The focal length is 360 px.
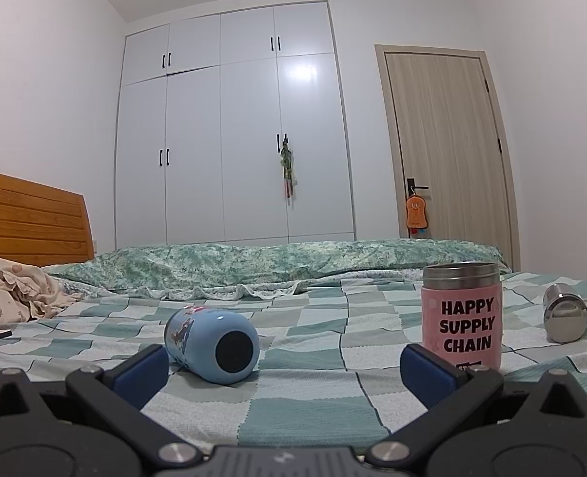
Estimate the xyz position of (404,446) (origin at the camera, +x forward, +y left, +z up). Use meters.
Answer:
(0.062, -0.023, -0.041)

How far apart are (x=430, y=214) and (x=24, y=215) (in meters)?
2.464

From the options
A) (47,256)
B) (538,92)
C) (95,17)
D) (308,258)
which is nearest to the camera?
(308,258)

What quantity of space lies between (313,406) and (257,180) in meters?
2.268

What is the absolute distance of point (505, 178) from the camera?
2.357 m

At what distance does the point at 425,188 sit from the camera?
2394 millimetres

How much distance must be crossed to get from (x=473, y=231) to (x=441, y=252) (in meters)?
1.372

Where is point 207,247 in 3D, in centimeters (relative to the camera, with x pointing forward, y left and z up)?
(147.2, 35.3, -3.3)

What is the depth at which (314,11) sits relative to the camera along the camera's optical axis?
8.283 feet

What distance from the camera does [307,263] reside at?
4.062ft

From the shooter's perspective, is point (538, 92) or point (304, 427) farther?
point (538, 92)

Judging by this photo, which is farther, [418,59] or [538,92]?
[418,59]

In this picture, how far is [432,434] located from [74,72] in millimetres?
2717

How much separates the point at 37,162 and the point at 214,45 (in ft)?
5.344

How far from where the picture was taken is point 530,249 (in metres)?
2.217

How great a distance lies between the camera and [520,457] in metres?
0.049

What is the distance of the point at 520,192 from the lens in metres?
2.320

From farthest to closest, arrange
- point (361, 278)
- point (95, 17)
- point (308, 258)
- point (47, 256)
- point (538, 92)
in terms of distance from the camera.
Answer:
1. point (95, 17)
2. point (538, 92)
3. point (47, 256)
4. point (308, 258)
5. point (361, 278)

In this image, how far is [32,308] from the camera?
850mm

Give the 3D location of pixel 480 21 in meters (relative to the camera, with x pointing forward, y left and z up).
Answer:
(2.413, -1.600, 1.877)

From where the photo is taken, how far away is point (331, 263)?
1217mm

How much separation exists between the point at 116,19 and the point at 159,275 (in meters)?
2.569

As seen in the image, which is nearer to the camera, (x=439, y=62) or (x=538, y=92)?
(x=538, y=92)
